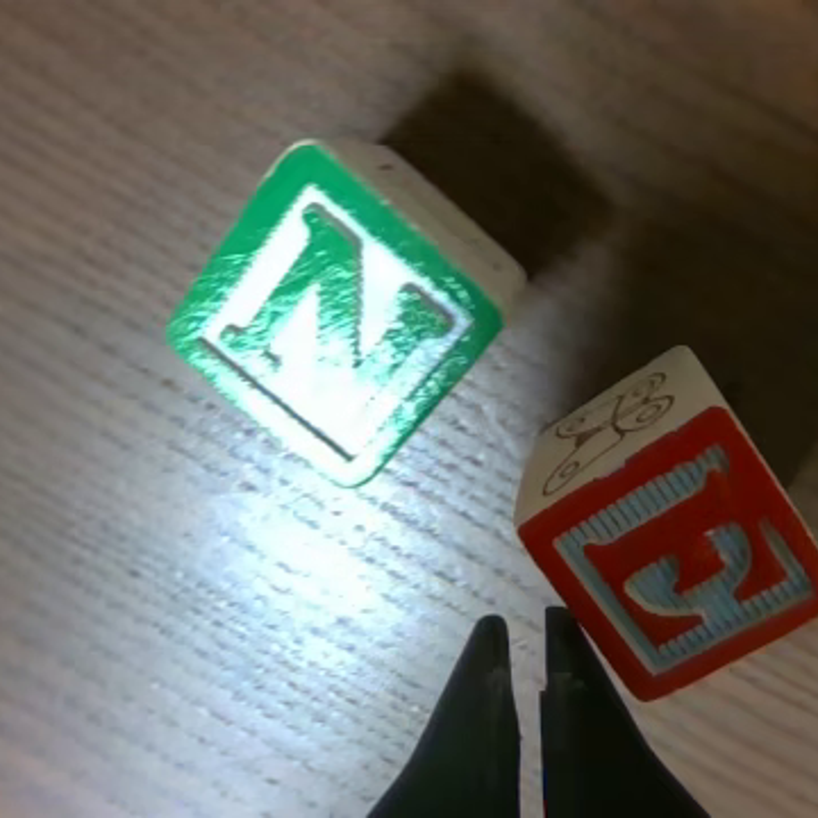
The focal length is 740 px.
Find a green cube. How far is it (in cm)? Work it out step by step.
Position in the image: (337, 319)
Edge pixels: (240, 219), (451, 388)
Span in the image = sqrt((451 - 240)^2 + (388 - 219)^2) = 270 px
True span ≈ 2.9 cm
Distance = focal length * true span / span in the image = 740 * 2.9 / 270 = 7.9 cm
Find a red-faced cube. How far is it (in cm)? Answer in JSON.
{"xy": [664, 535], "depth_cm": 8.4}
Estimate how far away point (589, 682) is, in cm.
7.3
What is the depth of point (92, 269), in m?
0.114
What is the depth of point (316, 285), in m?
0.080
